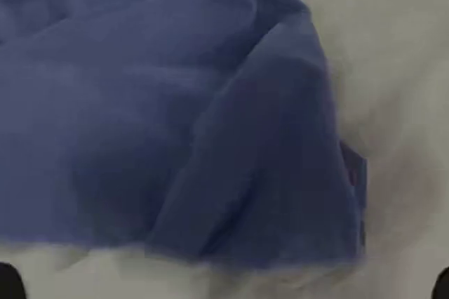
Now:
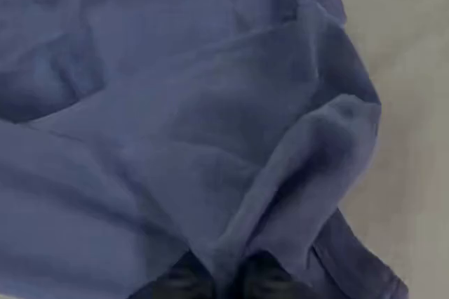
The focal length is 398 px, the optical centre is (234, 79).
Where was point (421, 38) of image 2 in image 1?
[444, 56]
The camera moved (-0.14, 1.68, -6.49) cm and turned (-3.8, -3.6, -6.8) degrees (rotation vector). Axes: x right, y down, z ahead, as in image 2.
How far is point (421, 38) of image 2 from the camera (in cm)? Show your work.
Match in image 1: (444, 56)
Lens distortion: too large to triangulate
Depth: about 25.4 cm
